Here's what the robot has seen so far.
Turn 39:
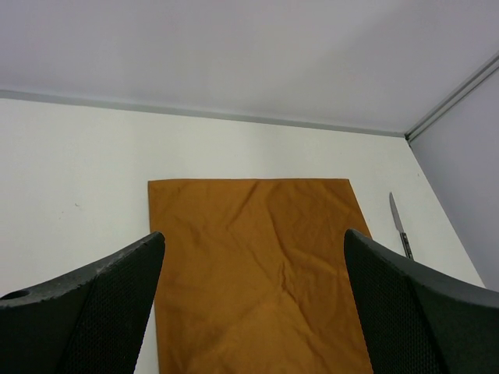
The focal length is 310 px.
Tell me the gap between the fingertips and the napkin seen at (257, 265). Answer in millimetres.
approx 441 millimetres
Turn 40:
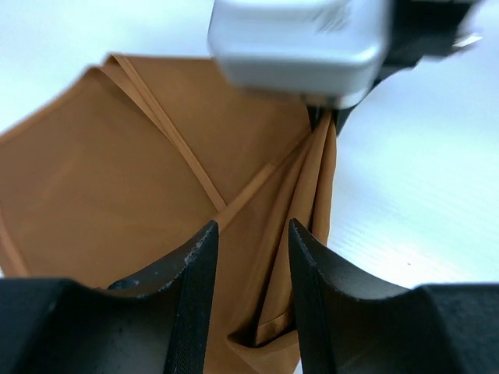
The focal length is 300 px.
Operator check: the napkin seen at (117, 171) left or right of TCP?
Looks like left.
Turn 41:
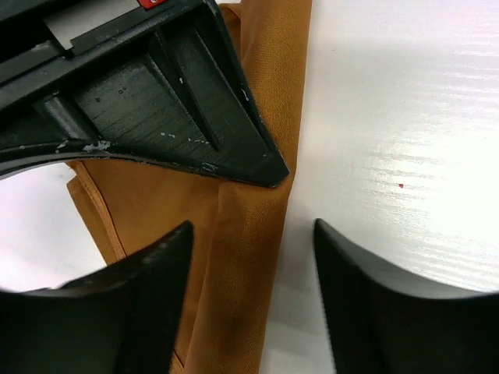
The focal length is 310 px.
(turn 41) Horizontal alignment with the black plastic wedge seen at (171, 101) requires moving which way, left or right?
Left!
